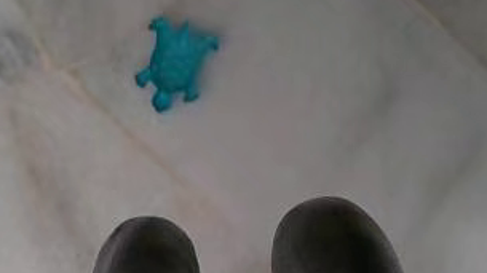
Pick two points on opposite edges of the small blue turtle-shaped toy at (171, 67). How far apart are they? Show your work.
Actual size ≈ 9.3 cm
Endpoints: (154, 109), (189, 23)
Apparent size = sqrt((189 - 154)^2 + (109 - 23)^2) = 93 px
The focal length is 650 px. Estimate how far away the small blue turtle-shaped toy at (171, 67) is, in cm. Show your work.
Distance = focal length * actual size / apparent size = 650 * 9.3 / 93 = 65.0 cm
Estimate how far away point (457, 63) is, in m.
0.647
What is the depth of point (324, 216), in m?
0.093
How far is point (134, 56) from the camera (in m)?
0.675
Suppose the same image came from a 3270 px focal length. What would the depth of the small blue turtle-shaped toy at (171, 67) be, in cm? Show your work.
Distance = focal length * actual size / apparent size = 3270 * 9.3 / 93 = 327.0 cm
